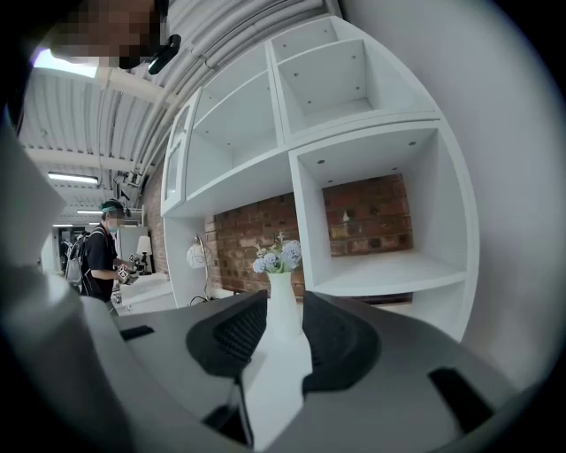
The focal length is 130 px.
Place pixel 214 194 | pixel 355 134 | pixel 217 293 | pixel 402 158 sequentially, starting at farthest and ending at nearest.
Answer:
pixel 217 293
pixel 214 194
pixel 402 158
pixel 355 134

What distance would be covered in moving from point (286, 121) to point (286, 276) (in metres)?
0.402

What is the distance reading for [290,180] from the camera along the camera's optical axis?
381 mm

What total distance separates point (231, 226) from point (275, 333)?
582 millimetres

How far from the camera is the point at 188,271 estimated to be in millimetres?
613

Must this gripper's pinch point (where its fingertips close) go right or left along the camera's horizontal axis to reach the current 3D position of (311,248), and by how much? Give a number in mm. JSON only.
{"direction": "right", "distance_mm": 52}

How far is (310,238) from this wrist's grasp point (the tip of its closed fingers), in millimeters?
134

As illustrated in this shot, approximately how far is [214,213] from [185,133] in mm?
420

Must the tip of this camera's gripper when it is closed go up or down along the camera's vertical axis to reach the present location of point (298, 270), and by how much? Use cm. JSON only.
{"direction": "down", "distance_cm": 13.5}

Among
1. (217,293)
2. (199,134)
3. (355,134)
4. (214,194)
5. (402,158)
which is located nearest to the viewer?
(355,134)

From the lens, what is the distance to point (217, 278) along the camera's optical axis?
32.20 inches

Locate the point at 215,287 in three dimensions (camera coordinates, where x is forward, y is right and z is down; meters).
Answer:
(0.832, -0.495, 0.431)

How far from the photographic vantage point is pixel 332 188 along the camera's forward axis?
48.6 centimetres

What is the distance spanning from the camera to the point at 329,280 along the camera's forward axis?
225mm

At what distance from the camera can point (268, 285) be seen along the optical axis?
623 millimetres

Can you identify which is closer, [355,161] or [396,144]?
[396,144]

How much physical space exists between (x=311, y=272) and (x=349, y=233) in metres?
0.318

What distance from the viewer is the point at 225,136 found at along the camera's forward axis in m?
0.523

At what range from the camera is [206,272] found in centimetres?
64.0

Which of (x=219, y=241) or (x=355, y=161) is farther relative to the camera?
(x=219, y=241)

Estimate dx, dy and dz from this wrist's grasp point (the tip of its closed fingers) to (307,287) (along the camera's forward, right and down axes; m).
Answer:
(0.108, 0.044, 0.053)

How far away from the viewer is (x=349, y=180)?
0.368 metres

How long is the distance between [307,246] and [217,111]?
56.9 cm

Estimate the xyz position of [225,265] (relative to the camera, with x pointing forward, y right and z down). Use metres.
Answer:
(0.772, -0.376, 0.248)

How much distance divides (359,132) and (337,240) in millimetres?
376

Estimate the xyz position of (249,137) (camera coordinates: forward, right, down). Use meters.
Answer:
(0.562, -0.171, -0.425)
